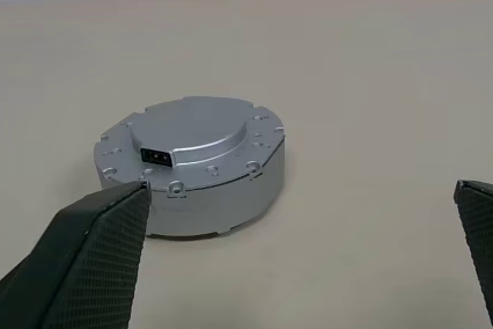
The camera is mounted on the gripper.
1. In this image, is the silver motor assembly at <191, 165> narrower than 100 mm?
Yes
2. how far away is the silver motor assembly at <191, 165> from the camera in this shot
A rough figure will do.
20 cm
